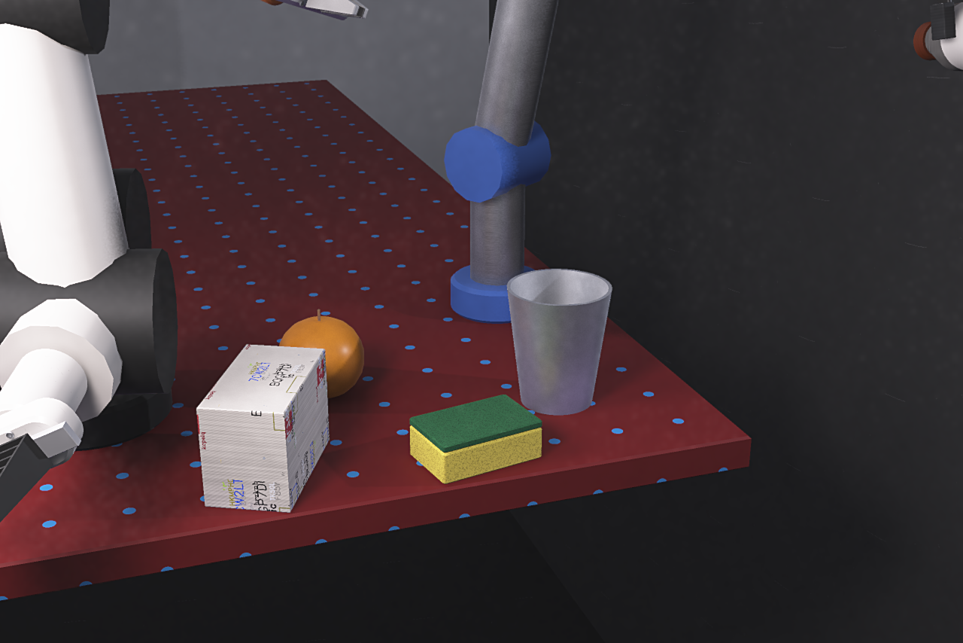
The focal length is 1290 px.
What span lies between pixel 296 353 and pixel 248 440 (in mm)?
109

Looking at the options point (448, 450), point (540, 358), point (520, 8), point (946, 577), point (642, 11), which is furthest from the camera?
point (642, 11)

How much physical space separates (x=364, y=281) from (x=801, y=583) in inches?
27.63

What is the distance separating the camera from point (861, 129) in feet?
4.659

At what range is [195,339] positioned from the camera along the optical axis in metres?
1.264

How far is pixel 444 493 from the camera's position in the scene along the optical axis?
99.4 cm

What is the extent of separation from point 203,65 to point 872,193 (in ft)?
10.457

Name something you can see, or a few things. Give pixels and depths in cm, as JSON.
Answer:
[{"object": "box", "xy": [263, 428], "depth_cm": 93.4}, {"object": "sponge", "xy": [475, 438], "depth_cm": 99.8}]

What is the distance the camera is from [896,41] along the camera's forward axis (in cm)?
134.5

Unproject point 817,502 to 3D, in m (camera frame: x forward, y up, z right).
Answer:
(1.600, -0.224, 0.415)

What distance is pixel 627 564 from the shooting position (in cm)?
218.8

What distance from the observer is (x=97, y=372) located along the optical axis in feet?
2.934

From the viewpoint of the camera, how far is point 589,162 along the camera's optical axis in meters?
2.133

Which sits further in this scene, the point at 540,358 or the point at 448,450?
the point at 540,358

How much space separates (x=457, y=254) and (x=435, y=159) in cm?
296.1

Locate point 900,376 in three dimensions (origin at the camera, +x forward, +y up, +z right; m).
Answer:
(1.409, -0.059, 0.456)

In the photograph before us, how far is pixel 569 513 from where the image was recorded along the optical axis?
7.936 ft

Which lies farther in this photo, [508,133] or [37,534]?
[508,133]
